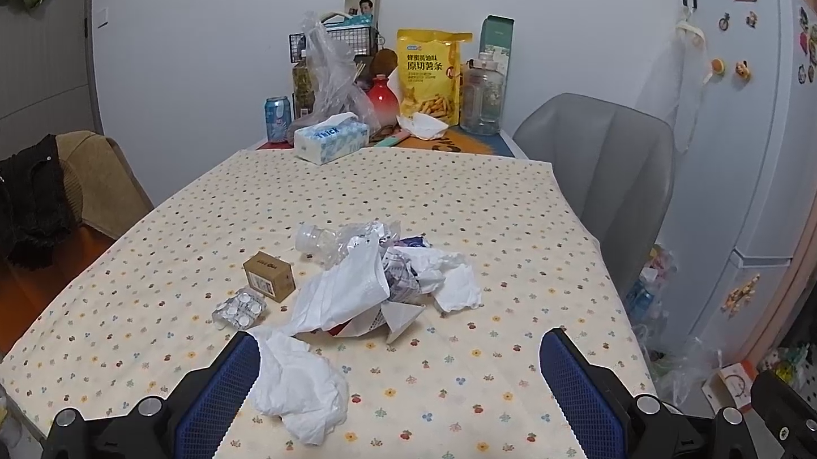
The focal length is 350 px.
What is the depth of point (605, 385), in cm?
7.2
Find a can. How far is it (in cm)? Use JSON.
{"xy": [277, 107], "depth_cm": 77.0}
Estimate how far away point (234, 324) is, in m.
0.271
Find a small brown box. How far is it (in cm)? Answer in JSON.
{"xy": [270, 275], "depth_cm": 31.5}
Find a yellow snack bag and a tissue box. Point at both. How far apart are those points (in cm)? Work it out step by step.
Yellow snack bag: at (427, 53), depth ≈ 85.6 cm
Tissue box: at (317, 145), depth ≈ 64.3 cm
Gap in the image plane ≈ 39.9 cm
Depth gap = 85.6 − 64.3 = 21.3 cm
Total distance = √(gap in the image plane² + depth gap²) = √(39.9² + 21.3²) = 45.2 cm
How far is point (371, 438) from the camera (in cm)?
20.9
